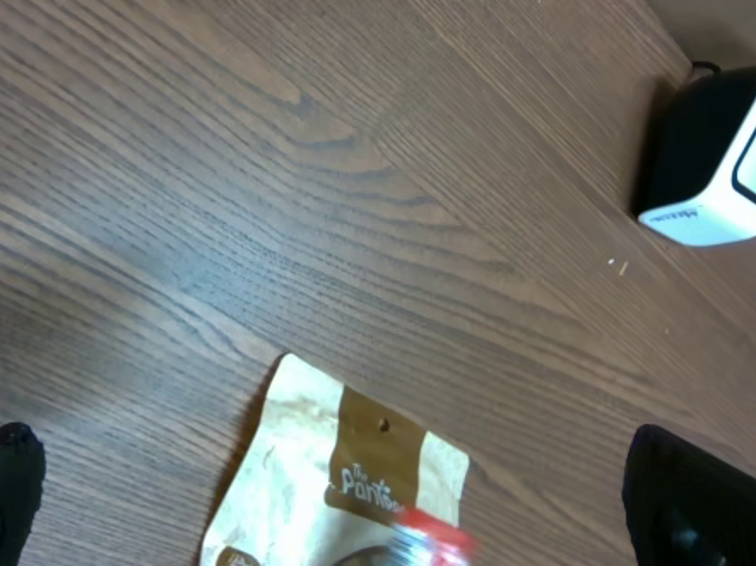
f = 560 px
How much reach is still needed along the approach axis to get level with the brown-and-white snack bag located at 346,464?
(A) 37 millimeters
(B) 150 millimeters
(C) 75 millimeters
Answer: B
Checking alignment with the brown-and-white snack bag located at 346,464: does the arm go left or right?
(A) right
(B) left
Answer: A
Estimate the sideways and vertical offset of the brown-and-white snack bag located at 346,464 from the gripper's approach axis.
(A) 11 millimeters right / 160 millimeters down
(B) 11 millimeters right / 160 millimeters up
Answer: A
